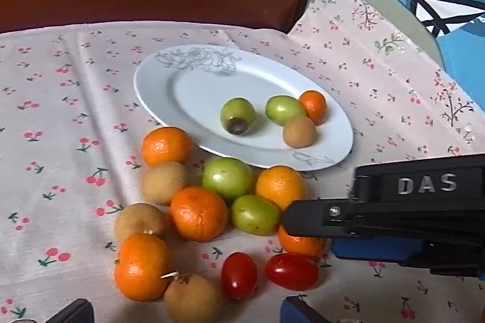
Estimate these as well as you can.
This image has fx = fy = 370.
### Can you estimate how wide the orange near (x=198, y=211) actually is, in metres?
0.034 metres

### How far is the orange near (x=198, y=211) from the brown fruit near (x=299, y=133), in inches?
roughly 5.0 inches

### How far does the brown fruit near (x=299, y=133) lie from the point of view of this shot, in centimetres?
Its depth is about 27.7 centimetres.

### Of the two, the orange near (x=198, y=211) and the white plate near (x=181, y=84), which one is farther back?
I think the white plate.

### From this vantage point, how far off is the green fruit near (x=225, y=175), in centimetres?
Somewhere near 22.5 centimetres.

